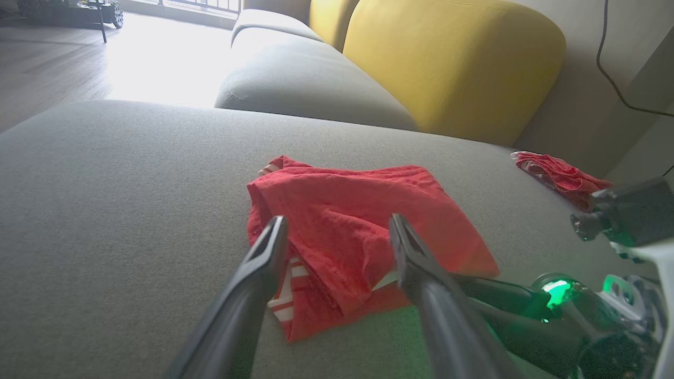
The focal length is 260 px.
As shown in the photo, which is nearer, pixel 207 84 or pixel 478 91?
pixel 478 91

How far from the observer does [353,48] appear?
1.349 m

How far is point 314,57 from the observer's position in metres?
0.996

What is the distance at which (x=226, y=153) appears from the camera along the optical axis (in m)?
0.314

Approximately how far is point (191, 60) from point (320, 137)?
1871mm

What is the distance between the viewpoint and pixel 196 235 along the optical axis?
0.214 m

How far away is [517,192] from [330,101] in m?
0.469

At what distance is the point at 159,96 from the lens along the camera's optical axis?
125.7 centimetres

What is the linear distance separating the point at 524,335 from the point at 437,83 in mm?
746

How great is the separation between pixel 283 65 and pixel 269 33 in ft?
1.815

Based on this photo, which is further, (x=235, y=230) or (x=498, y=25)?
(x=498, y=25)

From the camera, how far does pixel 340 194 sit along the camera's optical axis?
0.235 meters

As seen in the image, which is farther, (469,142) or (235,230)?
(469,142)

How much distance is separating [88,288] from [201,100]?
1364 millimetres

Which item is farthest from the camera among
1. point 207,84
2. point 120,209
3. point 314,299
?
point 207,84

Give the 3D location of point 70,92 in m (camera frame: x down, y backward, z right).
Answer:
(-0.397, -1.093, -1.192)

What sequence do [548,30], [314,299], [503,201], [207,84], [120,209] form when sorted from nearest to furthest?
[314,299]
[120,209]
[503,201]
[548,30]
[207,84]

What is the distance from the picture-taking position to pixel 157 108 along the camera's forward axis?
39.8 centimetres

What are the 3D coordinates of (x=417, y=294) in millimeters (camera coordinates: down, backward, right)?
(34, -77, 25)

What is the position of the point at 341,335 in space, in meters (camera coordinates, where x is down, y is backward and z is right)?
(0.113, -0.186, 0.004)

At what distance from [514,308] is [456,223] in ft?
0.303

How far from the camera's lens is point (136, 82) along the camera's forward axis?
131.6 cm

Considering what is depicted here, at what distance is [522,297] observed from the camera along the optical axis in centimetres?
16.9
